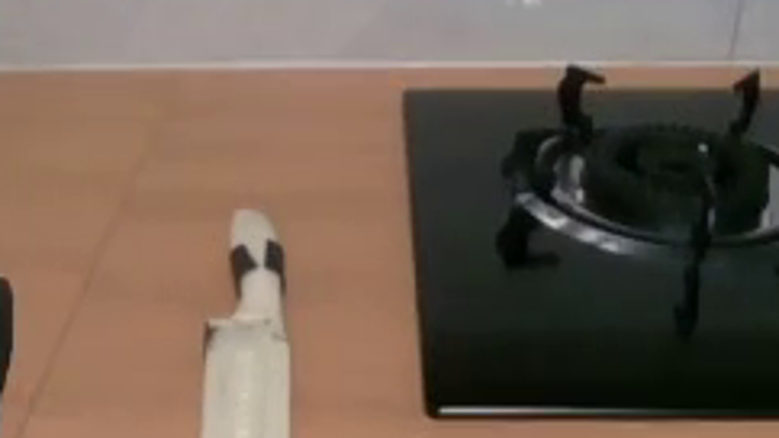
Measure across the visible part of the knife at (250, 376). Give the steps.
Physical size ≈ 4.4 cm
Opposite edges: (204, 376), (291, 376)
Size in the image = 291 - 204 = 87 px
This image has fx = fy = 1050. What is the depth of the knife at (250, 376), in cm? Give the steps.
Distance = focal length · physical size / size in the image = 1050 · 4.4 / 87 = 53.1 cm
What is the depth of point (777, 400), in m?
0.522
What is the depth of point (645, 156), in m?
0.701
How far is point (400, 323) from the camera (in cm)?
57.9
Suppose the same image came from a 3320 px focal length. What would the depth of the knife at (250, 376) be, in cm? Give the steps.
Distance = focal length · physical size / size in the image = 3320 · 4.4 / 87 = 167.9 cm
